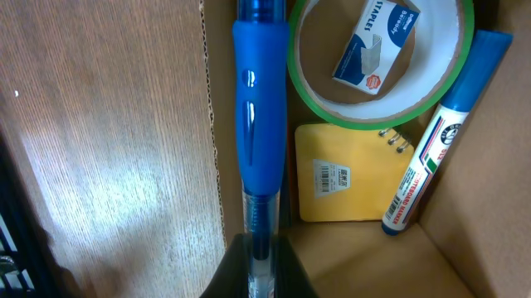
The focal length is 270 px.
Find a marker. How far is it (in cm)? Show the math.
Pixel: (440, 141)
Opposite edges: (385, 232), (497, 32)
Size in the image = √((497 − 385)² + (232 − 32)²) = 229 px
Actual size ≈ 13.7 cm
Distance from the camera = focal length × actual size ÷ size in the image = 270 × 13.7 ÷ 229 = 16.2 cm
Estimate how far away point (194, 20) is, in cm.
18.7
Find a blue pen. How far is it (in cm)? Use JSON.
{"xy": [259, 124], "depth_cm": 6.9}
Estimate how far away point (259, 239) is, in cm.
8.2
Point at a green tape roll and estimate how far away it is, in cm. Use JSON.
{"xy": [365, 106], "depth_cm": 16.2}
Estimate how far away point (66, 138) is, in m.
0.228
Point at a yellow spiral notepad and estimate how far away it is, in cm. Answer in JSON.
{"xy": [344, 175], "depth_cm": 19.4}
